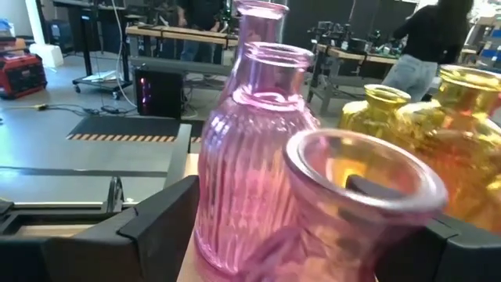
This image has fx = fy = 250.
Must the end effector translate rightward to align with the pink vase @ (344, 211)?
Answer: Yes.
